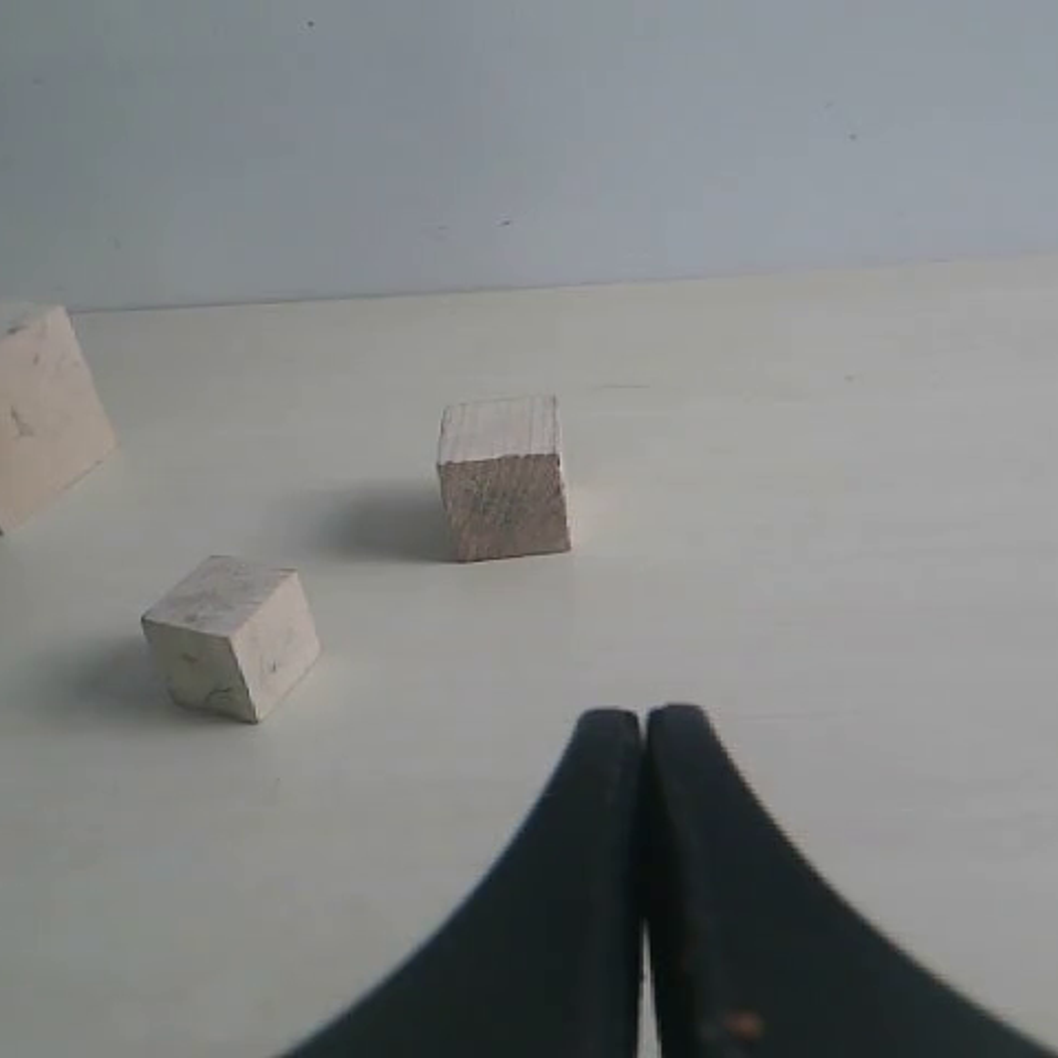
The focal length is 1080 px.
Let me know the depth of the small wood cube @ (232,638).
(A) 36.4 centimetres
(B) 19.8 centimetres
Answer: A
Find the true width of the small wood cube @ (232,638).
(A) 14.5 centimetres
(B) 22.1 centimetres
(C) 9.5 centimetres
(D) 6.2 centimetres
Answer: D
